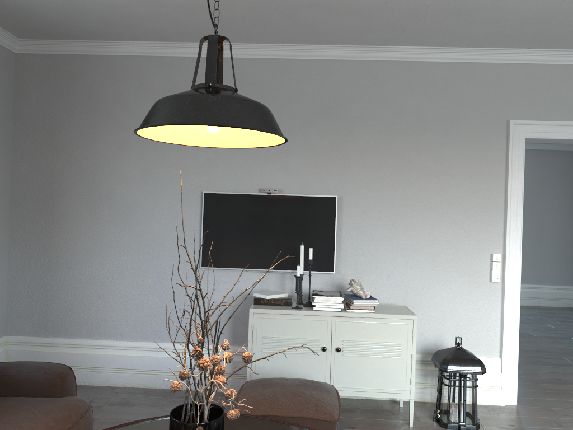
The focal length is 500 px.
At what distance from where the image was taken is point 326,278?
154 inches

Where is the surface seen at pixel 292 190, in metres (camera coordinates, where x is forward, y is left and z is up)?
(3.94, -0.05, 0.17)

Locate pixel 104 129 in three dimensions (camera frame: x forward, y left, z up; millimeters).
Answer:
(4005, 1466, 663)

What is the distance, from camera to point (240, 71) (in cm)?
396

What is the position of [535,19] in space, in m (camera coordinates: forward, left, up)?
(3.23, -1.62, 1.25)

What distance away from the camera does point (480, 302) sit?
387 centimetres

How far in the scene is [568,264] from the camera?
8.40 metres

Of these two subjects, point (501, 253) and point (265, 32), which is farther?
point (501, 253)

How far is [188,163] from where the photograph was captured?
398cm

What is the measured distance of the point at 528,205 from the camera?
8.43m

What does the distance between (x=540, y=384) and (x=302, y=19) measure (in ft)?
12.0

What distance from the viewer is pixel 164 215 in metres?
3.98

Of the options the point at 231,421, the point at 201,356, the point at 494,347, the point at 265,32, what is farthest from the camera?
the point at 494,347

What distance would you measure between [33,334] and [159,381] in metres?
1.11

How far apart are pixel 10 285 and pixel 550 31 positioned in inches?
177

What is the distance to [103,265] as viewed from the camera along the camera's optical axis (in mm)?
4000

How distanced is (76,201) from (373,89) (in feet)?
8.33

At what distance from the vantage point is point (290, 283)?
3.93m

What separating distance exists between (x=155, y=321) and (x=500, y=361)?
2728 mm

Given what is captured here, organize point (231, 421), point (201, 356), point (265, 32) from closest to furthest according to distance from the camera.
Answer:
point (201, 356) → point (231, 421) → point (265, 32)

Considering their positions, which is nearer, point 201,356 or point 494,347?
point 201,356

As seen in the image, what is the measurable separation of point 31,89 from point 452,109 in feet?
11.1

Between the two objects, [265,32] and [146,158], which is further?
[146,158]
